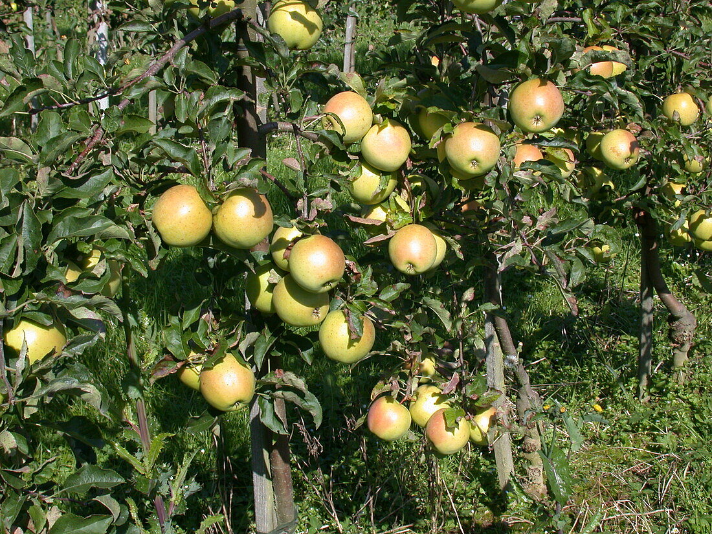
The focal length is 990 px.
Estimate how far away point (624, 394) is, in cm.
230.4
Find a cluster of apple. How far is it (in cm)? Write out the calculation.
Location: (427, 419)
Endpoints: (369, 411), (489, 428)
Size in pixels = √((489 − 369)² + (428 − 411)²) = 121 px
Actual size ≈ 18.6 cm
Distance = focal length × actual size / size in pixels = 990 × 18.6 / 121 = 152.2 cm
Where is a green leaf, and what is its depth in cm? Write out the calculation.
Location: (90, 479)
Endpoints: (62, 485), (122, 477)
Size in pixels = √((122 − 62)² + (485 − 477)²) = 61 px
Actual size ≈ 7.6 cm
Distance = focal length × actual size / size in pixels = 990 × 7.6 / 61 = 123.3 cm
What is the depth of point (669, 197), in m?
1.961
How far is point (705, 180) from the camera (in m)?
1.940
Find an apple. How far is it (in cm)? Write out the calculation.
Location: (182, 216)
Endpoints: (169, 189), (194, 244)
Size in pixels = √((194 − 169)² + (244 − 189)²) = 60 px
Actual size ≈ 7.3 cm
Distance = focal length × actual size / size in pixels = 990 × 7.3 / 60 = 120.5 cm
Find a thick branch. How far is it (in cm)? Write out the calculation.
Location: (152, 72)
Endpoints: (66, 170), (241, 9)
Size in pixels = √((241 − 66)² + (170 − 9)²) = 238 px
Actual size ≈ 29.7 cm
Distance = focal length × actual size / size in pixels = 990 × 29.7 / 238 = 123.5 cm
